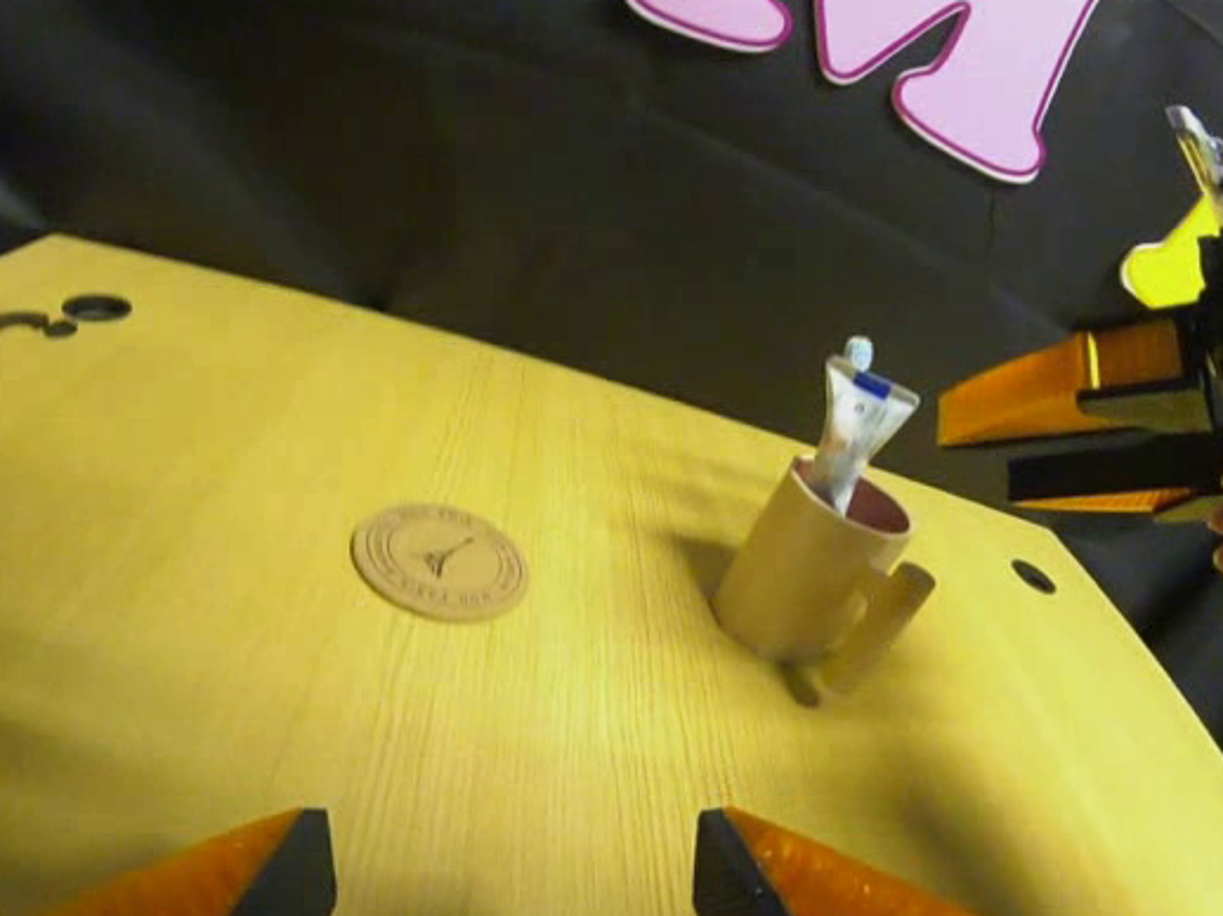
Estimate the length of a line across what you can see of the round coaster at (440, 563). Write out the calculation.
Real size ≈ 8.8 cm
Opposite edges: (352, 563), (525, 563)
Size in pixels = 525 − 352 = 173 px
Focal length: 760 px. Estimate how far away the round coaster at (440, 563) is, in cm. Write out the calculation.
Distance = focal length × real size / size in pixels = 760 × 8.8 / 173 = 38.7 cm
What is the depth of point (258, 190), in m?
0.529
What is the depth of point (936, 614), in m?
0.469
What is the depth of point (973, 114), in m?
0.426
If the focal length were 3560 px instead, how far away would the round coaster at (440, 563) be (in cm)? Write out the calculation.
Distance = focal length × real size / size in pixels = 3560 × 8.8 / 173 = 181.1 cm
